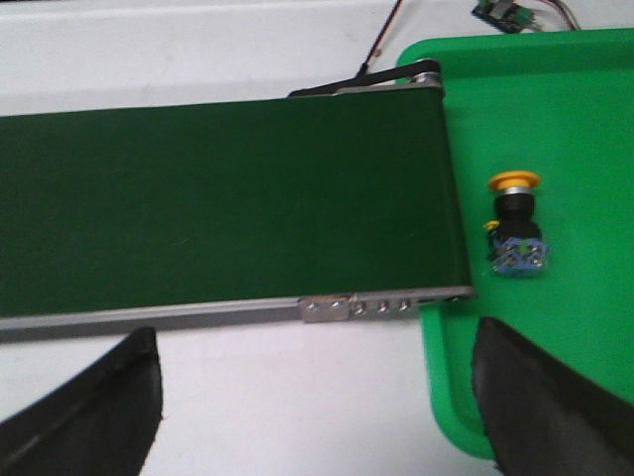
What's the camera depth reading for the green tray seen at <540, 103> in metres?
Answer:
0.43
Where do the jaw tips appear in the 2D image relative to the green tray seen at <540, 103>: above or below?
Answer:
below
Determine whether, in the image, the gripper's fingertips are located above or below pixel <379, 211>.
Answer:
below
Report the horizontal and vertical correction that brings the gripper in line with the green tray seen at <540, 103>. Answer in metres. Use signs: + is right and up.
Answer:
0.19, 0.02
